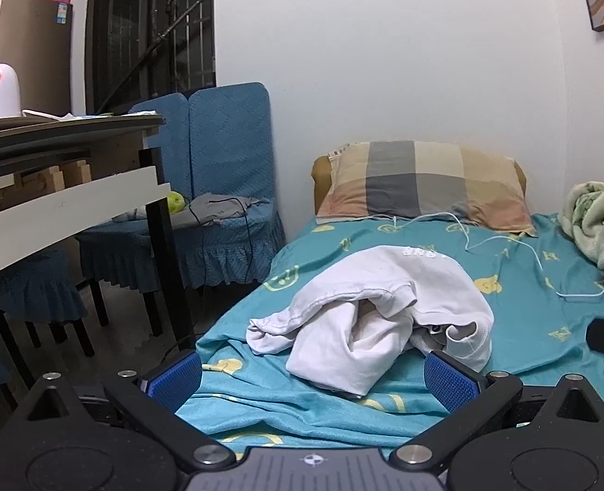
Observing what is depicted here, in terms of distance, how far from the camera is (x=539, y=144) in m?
1.15

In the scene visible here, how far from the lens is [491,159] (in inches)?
43.48

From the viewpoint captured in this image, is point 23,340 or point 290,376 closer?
point 290,376

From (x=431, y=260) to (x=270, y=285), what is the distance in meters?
0.32

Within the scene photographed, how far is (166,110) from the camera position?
1367mm

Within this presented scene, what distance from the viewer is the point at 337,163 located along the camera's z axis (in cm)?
125.1

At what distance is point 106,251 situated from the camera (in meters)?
1.15

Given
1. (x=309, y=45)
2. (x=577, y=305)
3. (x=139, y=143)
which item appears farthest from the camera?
(x=309, y=45)

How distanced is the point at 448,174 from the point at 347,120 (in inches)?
18.68

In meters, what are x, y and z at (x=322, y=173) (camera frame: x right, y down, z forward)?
(0.075, -0.271, 1.283)

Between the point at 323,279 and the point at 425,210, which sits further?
the point at 425,210

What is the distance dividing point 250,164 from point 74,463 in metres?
1.44

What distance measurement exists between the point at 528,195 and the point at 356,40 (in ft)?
3.10

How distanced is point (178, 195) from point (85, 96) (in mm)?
1185

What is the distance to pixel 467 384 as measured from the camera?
0.10m

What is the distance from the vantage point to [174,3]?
1397mm

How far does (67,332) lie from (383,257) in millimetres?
1461

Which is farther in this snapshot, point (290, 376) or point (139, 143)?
point (139, 143)

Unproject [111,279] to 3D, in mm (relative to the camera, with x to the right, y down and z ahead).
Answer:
(-739, 120, 1197)

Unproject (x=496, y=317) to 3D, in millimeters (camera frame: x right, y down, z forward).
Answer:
(304, 109, 473)

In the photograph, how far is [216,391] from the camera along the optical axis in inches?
14.36

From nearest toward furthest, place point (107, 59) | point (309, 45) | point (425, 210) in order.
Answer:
point (425, 210) < point (309, 45) < point (107, 59)

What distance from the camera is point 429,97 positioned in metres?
1.22
